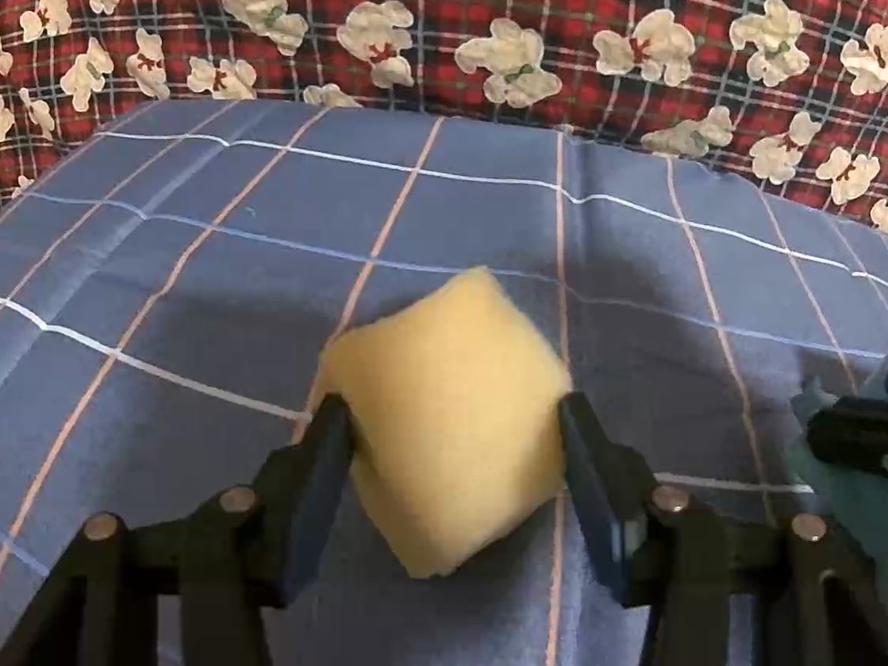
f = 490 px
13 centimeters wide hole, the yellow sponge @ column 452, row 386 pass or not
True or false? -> True.
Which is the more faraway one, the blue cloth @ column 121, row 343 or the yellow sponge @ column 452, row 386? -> blue cloth
